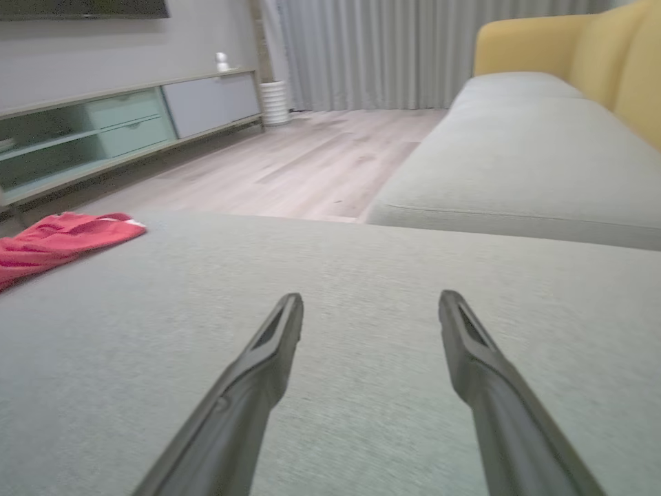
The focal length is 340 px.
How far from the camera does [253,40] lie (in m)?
3.258

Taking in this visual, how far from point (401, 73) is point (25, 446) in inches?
148.91

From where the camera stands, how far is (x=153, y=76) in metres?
2.523

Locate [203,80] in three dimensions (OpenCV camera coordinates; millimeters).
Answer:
(-850, -1128, 2459)

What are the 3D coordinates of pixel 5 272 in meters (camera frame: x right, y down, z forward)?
(-0.361, 0.028, 0.398)

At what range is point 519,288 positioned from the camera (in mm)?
268

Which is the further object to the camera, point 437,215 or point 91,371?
point 437,215

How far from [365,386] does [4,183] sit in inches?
89.07

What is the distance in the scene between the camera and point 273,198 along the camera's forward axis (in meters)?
1.662

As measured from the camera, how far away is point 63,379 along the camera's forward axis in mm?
260

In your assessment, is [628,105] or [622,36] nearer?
[628,105]

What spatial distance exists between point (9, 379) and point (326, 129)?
2.940 m

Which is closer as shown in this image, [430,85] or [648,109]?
[648,109]

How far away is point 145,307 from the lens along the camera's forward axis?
0.322 m

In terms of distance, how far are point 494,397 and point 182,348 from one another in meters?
0.252

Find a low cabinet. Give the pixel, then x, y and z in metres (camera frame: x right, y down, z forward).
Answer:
(98, 131), at (-1.210, -0.607, 1.920)

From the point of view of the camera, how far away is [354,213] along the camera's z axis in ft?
4.556

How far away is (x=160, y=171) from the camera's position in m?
2.341
